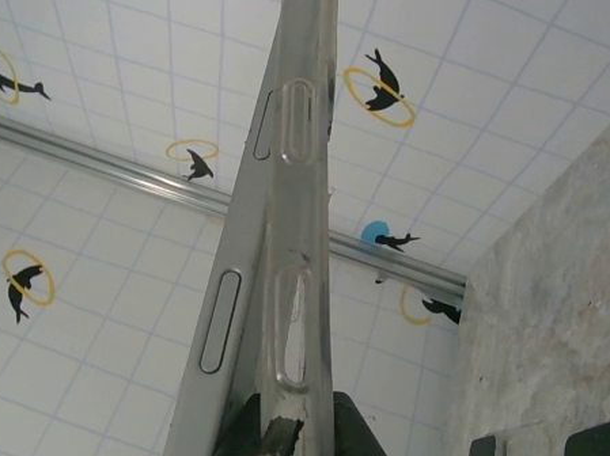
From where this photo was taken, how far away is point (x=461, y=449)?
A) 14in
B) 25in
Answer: B
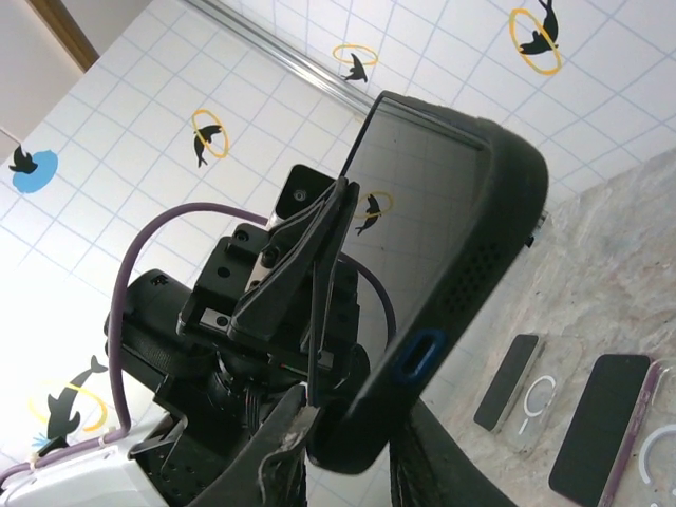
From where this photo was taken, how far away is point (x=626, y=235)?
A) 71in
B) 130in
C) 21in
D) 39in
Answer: C
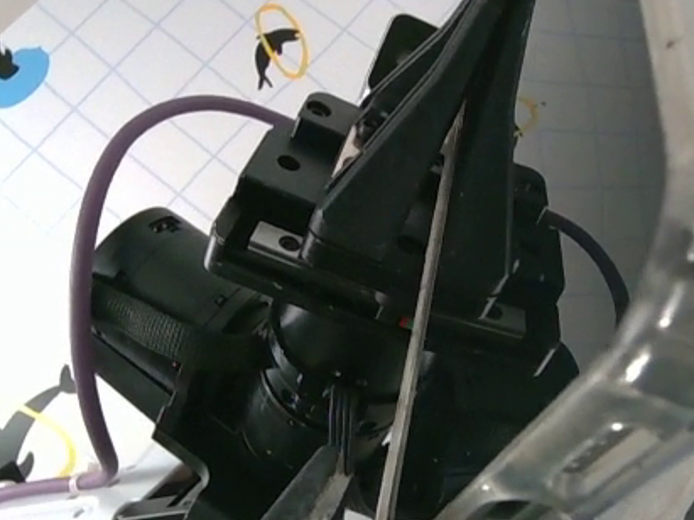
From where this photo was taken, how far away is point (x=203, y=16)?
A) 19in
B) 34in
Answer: B
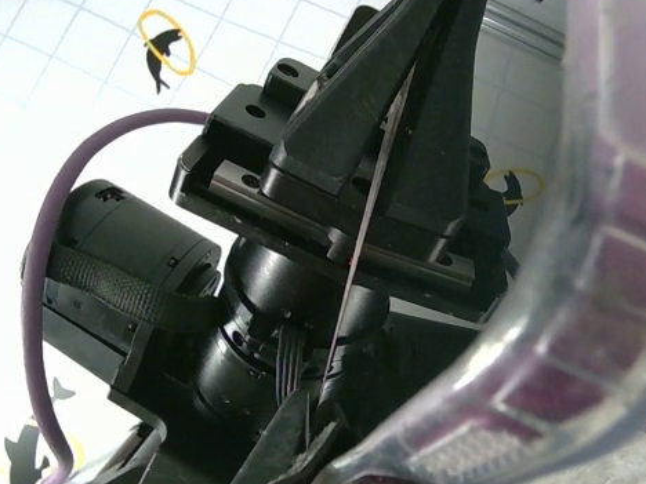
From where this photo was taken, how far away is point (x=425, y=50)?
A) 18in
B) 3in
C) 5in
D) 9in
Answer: C
